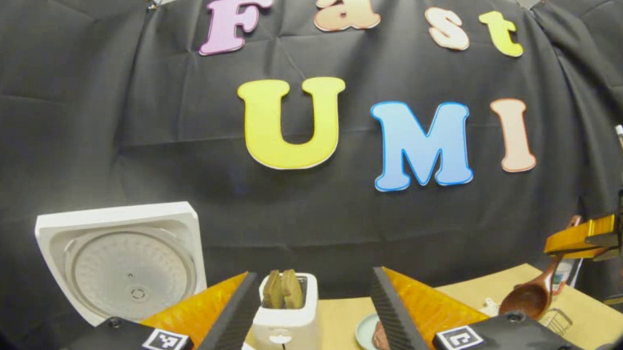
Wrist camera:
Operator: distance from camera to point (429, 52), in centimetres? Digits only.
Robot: 76
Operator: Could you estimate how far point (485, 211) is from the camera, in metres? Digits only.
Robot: 0.71
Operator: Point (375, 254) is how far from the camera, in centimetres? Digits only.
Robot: 81
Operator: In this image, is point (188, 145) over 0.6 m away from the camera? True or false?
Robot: true
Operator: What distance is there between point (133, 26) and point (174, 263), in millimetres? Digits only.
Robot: 1230
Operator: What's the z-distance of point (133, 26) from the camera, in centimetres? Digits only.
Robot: 79
